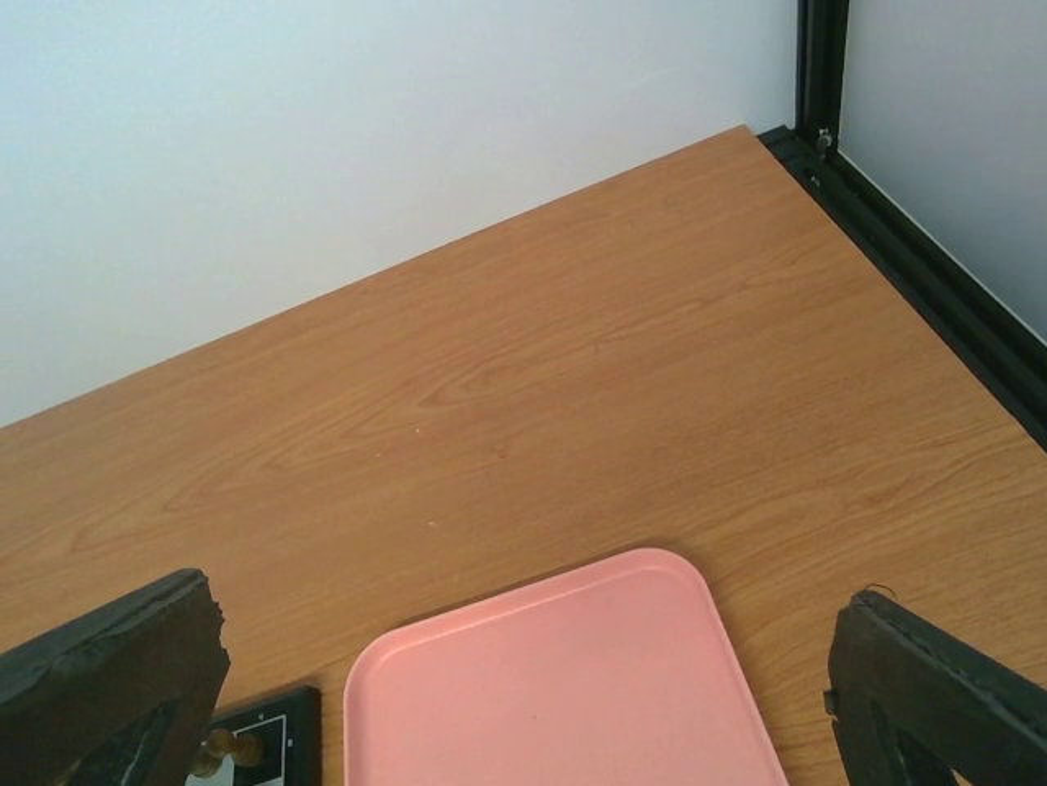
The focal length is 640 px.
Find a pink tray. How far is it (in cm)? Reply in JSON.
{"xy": [594, 675], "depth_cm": 34.9}
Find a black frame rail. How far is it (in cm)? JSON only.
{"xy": [998, 347], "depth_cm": 42.2}
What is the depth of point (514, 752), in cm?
33.8
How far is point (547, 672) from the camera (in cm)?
35.7
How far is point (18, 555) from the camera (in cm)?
55.4
